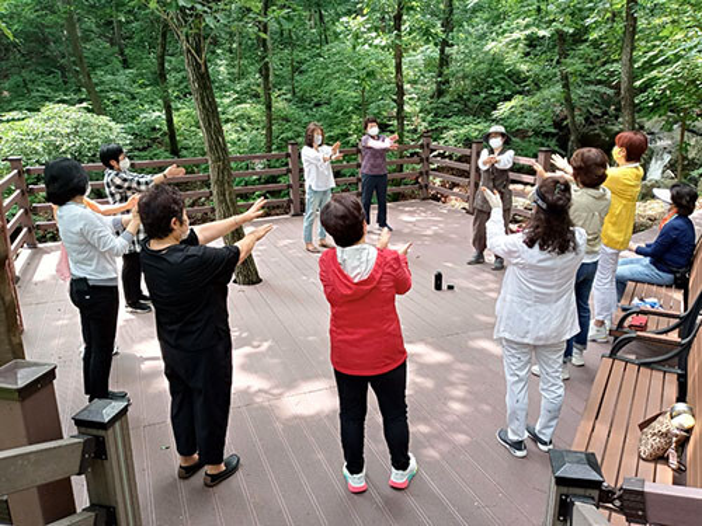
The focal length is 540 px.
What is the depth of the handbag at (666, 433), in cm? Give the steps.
Edge pixels: (676, 402), (677, 472)
Real size ≈ 33.5 cm
Size in the image = √((677 − 676)² + (472 − 402)²) = 70 px
Distance = focal length × real size / size in the image = 540 × 33.5 / 70 = 258.4 cm
